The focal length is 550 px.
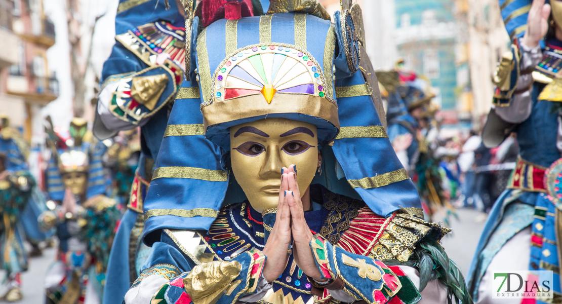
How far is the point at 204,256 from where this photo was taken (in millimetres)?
2082

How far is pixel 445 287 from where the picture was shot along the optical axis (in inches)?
82.0

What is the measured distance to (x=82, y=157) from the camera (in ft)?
18.0

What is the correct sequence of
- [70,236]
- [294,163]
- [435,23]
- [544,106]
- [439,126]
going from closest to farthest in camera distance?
[294,163] < [544,106] < [70,236] < [439,126] < [435,23]

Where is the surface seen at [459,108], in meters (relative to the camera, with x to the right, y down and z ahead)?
(13.85, -3.39, 42.72)

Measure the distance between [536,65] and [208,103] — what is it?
89.8 inches

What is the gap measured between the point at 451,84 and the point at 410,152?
1570 inches

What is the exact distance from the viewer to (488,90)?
2912 cm

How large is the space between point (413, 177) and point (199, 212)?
5607 millimetres

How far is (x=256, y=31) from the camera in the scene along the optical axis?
208cm

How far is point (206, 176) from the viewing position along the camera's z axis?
2229mm

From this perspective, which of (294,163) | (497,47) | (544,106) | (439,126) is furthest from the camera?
(497,47)

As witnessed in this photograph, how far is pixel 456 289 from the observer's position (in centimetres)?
204

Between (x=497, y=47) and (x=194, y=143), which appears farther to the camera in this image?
(x=497, y=47)

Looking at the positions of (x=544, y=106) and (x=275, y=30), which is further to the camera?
(x=544, y=106)

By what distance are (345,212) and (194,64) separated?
85 centimetres

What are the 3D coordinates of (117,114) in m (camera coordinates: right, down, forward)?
(-0.84, -0.19, 2.83)

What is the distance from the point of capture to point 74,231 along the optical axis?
5395 mm

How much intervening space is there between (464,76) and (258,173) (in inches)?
1667

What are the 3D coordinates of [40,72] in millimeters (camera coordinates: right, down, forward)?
(-11351, -3760, 26031)

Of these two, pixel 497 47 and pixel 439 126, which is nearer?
pixel 439 126

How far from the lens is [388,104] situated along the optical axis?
7082 mm

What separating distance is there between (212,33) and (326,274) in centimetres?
100
